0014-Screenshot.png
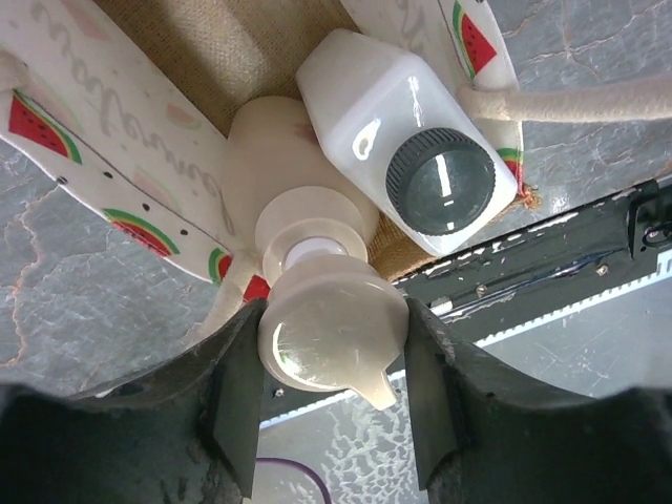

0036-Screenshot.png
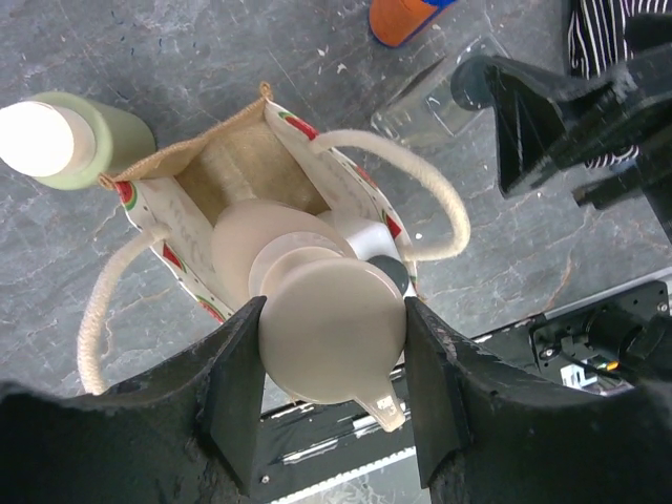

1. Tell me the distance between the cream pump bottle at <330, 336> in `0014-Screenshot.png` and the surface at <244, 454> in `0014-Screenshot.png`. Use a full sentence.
The distance from the cream pump bottle at <330, 336> in `0014-Screenshot.png` to the surface at <244, 454> in `0014-Screenshot.png` is 40 mm.
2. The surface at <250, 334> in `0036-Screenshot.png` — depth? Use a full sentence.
From the look of it, the surface at <250, 334> in `0036-Screenshot.png` is 106 mm from the camera.
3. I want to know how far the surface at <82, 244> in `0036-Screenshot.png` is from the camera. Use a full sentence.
From the lens, the surface at <82, 244> in `0036-Screenshot.png` is about 421 mm away.
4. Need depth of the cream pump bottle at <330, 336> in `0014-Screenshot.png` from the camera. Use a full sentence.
The z-distance from the camera to the cream pump bottle at <330, 336> in `0014-Screenshot.png` is 123 mm.
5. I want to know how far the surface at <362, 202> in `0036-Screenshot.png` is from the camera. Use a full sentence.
The distance from the camera to the surface at <362, 202> in `0036-Screenshot.png` is 344 mm.
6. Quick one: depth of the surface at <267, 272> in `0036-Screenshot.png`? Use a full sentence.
The estimated depth of the surface at <267, 272> in `0036-Screenshot.png` from the camera is 172 mm.
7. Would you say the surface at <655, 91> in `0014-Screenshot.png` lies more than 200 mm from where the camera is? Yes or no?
No.
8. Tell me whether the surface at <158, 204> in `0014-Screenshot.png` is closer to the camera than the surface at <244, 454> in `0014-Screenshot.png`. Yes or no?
No.
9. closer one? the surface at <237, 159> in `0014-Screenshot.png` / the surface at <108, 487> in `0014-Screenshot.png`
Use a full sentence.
Comparing the surface at <237, 159> in `0014-Screenshot.png` with the surface at <108, 487> in `0014-Screenshot.png`, the nearer to the camera is the surface at <108, 487> in `0014-Screenshot.png`.
